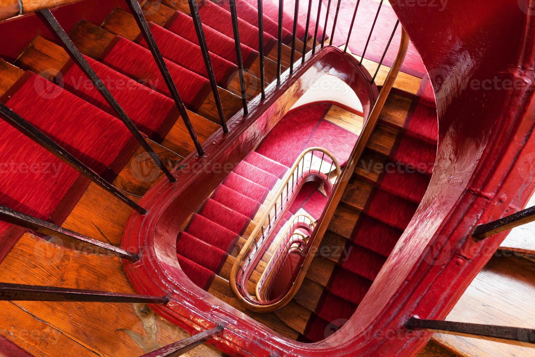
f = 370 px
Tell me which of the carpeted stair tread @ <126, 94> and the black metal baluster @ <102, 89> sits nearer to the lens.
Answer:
The black metal baluster is in front.
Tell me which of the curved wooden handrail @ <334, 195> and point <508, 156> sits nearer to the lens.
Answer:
Point <508, 156> is in front.
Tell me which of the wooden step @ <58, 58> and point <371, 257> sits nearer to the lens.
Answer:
The wooden step @ <58, 58> is in front.
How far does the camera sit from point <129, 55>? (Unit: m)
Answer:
The camera is 2.185 metres from point <129, 55>.
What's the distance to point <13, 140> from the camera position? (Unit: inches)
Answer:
It's roughly 62.0 inches from the lens.
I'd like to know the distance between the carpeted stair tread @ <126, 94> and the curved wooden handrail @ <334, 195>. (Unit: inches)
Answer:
That's roughly 59.1 inches.
